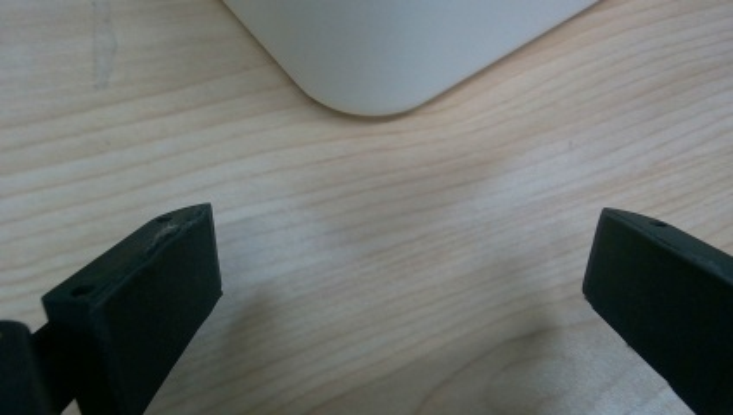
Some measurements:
nearer item, the surface at (478, 113) vs the surface at (533, 244): the surface at (533, 244)
the surface at (588, 388) depth (from camera): 9.7cm
the surface at (607, 89) z distance from camera: 14.2cm
depth to the surface at (621, 44): 15.3cm
the surface at (163, 142) distance from viewpoint: 13.0cm
